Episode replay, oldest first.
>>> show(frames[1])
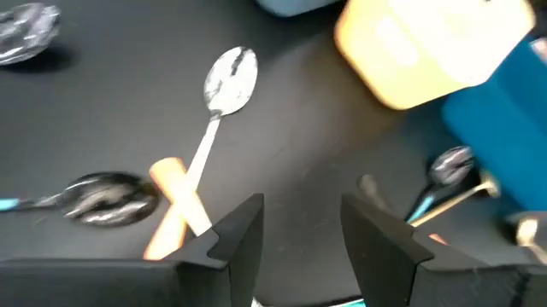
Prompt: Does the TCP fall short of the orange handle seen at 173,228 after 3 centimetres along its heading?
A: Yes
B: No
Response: A

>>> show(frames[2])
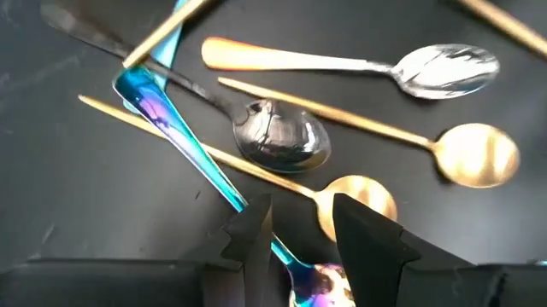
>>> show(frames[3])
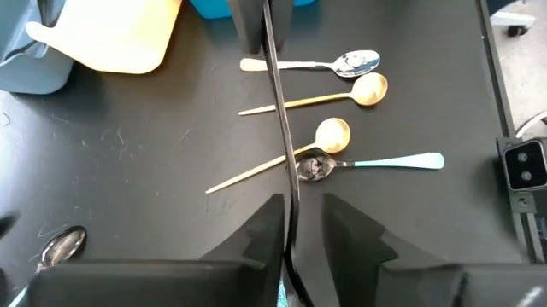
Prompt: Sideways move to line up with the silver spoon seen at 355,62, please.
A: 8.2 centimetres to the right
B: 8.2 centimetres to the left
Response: A

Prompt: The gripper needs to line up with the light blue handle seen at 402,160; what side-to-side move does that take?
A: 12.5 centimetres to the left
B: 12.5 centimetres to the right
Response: B

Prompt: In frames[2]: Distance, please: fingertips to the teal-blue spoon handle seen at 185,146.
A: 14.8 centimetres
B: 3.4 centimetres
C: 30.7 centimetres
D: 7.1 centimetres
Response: D

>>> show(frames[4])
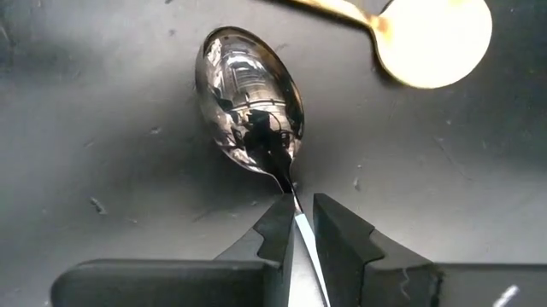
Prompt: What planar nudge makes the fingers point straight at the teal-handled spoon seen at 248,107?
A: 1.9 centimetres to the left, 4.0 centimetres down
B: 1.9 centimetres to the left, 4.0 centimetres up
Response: B

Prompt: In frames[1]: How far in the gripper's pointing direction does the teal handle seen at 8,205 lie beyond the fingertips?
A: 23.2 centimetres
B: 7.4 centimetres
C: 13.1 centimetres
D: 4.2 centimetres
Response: D

